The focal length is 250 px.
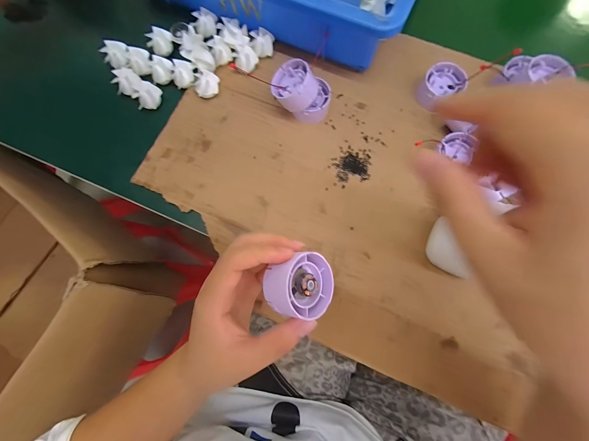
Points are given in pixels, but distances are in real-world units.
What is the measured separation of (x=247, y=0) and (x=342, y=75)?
0.14 meters

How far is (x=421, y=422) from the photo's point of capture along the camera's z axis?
37.0 centimetres

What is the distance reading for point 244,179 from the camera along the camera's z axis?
0.987ft

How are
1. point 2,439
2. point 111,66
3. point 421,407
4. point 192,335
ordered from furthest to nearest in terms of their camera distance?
point 421,407, point 111,66, point 2,439, point 192,335

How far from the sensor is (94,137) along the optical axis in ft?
1.82

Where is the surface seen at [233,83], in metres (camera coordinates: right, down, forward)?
(-0.080, -0.178, 0.331)

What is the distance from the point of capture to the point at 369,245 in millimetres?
276

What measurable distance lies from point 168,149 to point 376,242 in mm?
268

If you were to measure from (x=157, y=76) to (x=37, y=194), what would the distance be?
0.24m

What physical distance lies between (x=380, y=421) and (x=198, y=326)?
13.83 inches

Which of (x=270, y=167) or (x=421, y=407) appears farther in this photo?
(x=421, y=407)

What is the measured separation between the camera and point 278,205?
0.960 ft

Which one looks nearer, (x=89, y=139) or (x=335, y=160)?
(x=335, y=160)

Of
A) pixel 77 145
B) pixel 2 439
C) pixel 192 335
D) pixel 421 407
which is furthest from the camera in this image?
pixel 77 145

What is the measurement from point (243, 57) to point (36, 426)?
47.5cm

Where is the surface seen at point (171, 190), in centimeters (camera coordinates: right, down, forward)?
(-14.5, -3.5, 29.9)

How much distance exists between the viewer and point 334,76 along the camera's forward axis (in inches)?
12.77

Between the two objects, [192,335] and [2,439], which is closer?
[192,335]

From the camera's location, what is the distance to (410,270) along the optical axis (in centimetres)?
26.0

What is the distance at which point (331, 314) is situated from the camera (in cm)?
27.2

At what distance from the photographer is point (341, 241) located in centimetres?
28.2

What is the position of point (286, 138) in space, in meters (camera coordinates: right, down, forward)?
(-0.010, -0.100, 0.310)

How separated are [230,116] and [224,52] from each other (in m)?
0.08
